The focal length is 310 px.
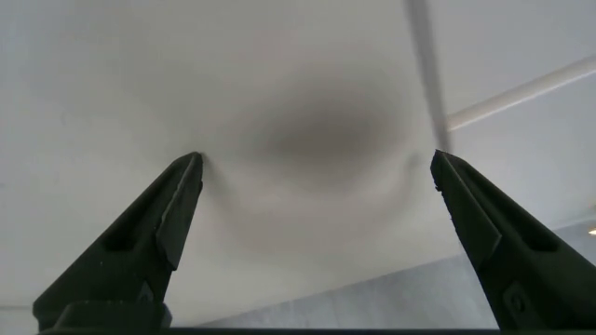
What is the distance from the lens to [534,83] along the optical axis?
11.8cm
